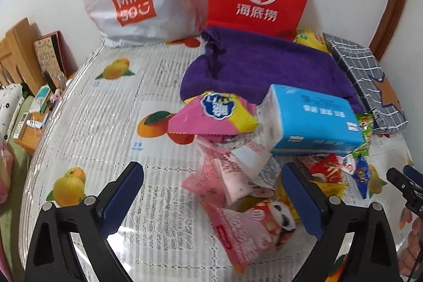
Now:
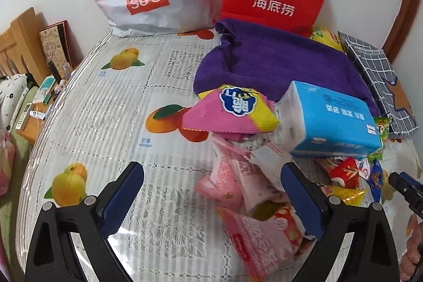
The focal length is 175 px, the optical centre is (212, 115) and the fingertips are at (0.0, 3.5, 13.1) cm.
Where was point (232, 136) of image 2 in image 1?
[215, 137]
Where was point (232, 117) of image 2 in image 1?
[213, 120]
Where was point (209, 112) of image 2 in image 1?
[192, 117]
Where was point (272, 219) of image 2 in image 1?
[250, 210]
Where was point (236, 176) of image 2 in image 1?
[218, 174]
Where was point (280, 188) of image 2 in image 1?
[260, 184]
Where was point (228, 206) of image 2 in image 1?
[212, 201]
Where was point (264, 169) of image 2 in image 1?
[243, 167]
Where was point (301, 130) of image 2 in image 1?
[279, 130]
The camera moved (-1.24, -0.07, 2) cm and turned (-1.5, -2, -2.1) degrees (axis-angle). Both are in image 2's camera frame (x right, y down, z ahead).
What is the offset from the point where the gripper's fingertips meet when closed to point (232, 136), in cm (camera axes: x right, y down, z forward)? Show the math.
In image 1: (215, 137)
Lens distortion: small
Corrected for the turn = (215, 137) rotated by (1.5, 2, 2.1) degrees = (220, 133)
Parallax in x = 220 - 232 = -12 px
Pixels from centre = 220 - 212 = 8 px
Depth = (focal length * move right - pixels from centre * move ahead) / parallax = (175 * (-1.24) - 8 * 2) / (-12) = (-217 - 16) / (-12) = -233 / (-12) = 19.4 cm
Right of the camera = (x - centre x) * depth / focal length = (232 - 212) * 19.4 / 175 = 2.2 cm
Down from the camera = (y - centre y) * depth / focal length = (136 - 115) * 19.4 / 175 = 2.3 cm
Offset = (right, down, depth) - fingertips = (2.2, 2.3, 19.4) - (0.0, 3.5, 13.1) = (2.2, -1.2, 6.3) cm
Between the fingers? no
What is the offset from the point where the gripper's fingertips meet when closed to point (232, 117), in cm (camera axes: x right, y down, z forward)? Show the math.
In image 1: (213, 120)
Lens distortion: small
Corrected for the turn = (213, 120) rotated by (1.5, 2, 2.1) degrees = (219, 116)
Parallax in x = 219 - 232 = -13 px
Pixels from centre = 219 - 212 = 7 px
Depth = (focal length * move right - pixels from centre * move ahead) / parallax = (175 * (-1.24) - 7 * 2) / (-13) = (-217 - 14) / (-13) = -231 / (-13) = 17.8 cm
Right of the camera = (x - centre x) * depth / focal length = (232 - 212) * 17.8 / 175 = 2.0 cm
Down from the camera = (y - centre y) * depth / focal length = (117 - 115) * 17.8 / 175 = 0.2 cm
Offset = (right, down, depth) - fingertips = (2.0, 0.2, 17.8) - (0.0, 3.5, 13.1) = (2.0, -3.3, 4.7) cm
Between the fingers? no
